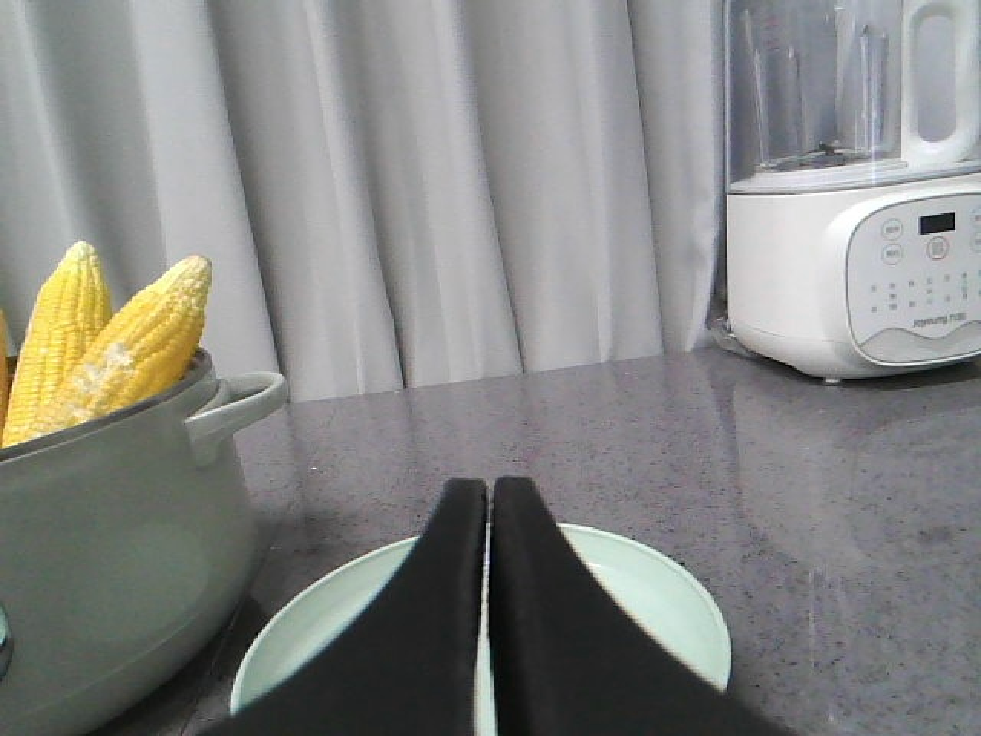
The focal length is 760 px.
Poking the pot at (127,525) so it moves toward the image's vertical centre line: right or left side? Left
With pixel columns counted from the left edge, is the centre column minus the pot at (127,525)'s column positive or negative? Positive
